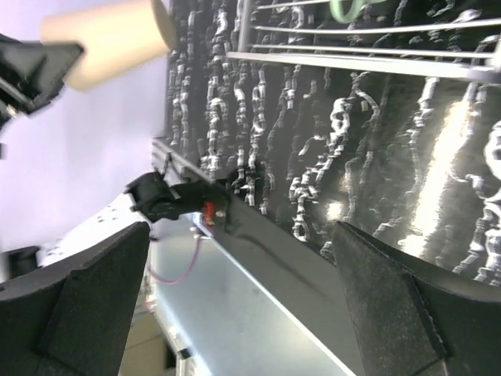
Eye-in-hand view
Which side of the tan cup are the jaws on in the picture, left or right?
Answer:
right
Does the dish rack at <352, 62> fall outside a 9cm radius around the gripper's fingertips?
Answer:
yes
